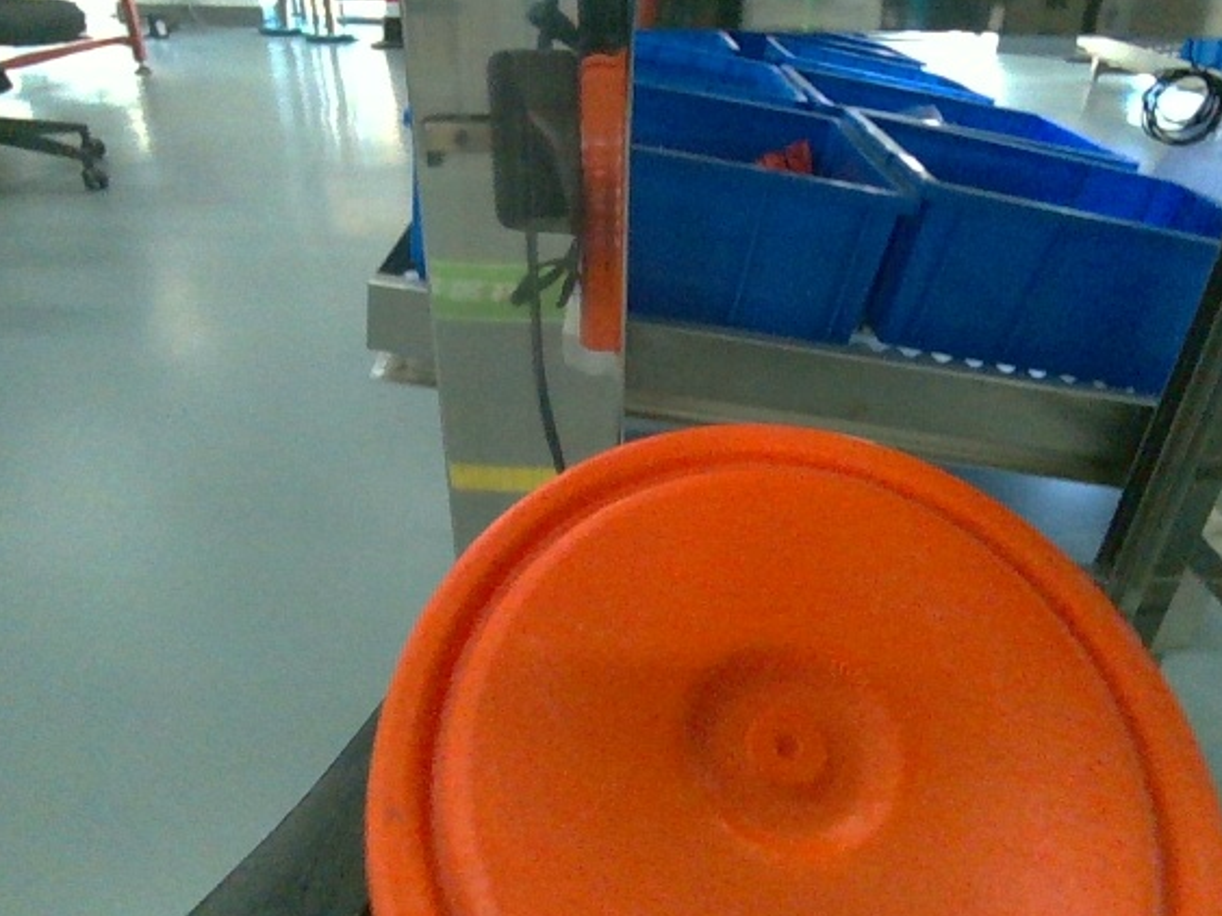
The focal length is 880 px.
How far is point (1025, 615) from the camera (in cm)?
7.0
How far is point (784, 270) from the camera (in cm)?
85.0
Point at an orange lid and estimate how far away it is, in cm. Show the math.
Location: (758, 676)
Edges: (396, 677), (1160, 677)
Span in pixels = 1160 - 396 = 764 px
Real span ~ 6.1 cm
Distance from the camera = focal length * real span / span in pixels = 880 * 6.1 / 764 = 7.0 cm
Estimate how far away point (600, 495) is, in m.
0.070
